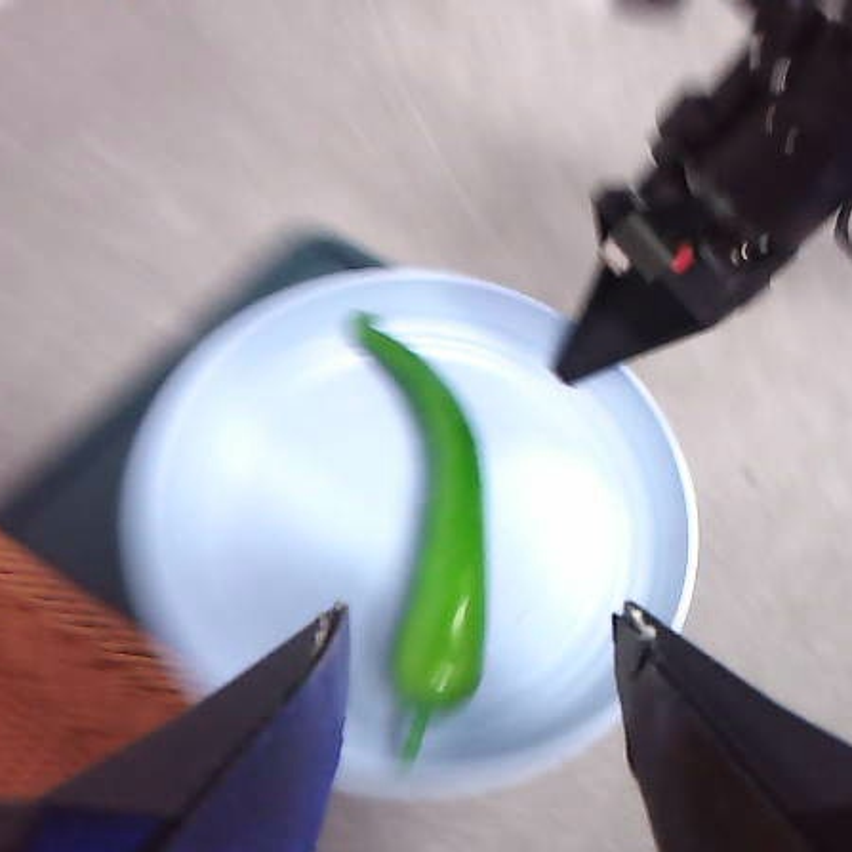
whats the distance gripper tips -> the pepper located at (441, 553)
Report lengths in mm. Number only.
202
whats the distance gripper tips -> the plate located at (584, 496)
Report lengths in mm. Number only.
283
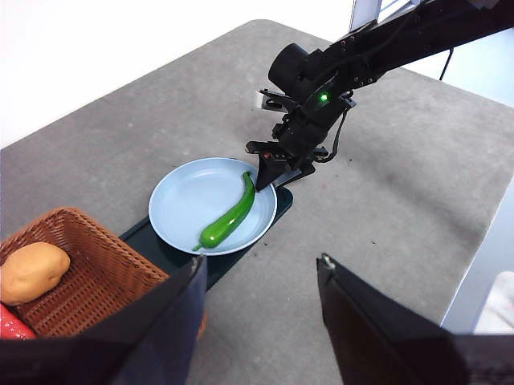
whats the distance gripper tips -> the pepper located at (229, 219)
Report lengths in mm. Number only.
429
